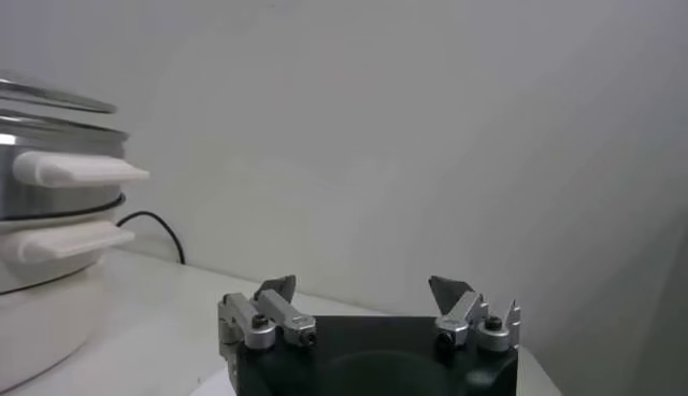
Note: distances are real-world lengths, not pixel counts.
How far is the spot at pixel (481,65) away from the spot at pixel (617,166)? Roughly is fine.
Around 25 cm, point to point.

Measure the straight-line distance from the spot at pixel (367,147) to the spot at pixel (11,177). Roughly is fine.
approx 43 cm

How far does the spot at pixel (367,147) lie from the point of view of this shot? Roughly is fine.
Around 57 cm.

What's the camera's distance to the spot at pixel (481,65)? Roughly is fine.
Its depth is about 53 cm.

